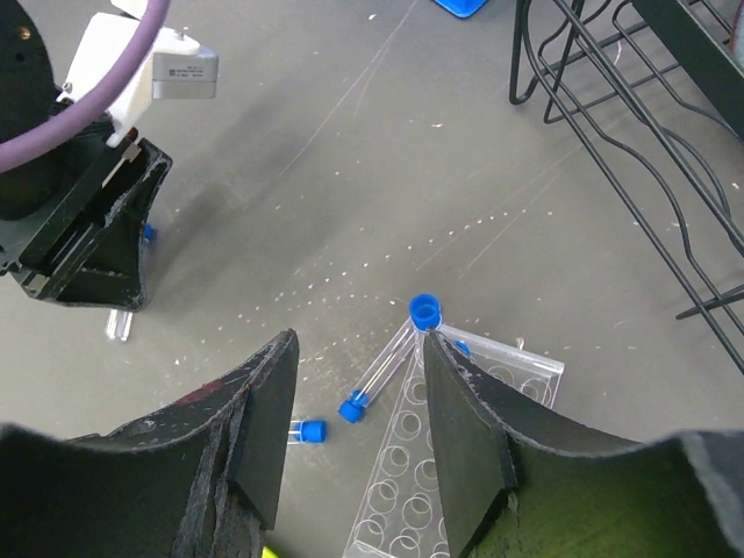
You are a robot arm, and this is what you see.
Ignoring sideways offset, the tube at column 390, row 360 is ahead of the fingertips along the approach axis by 6 centimetres.
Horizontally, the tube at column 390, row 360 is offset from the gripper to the right.
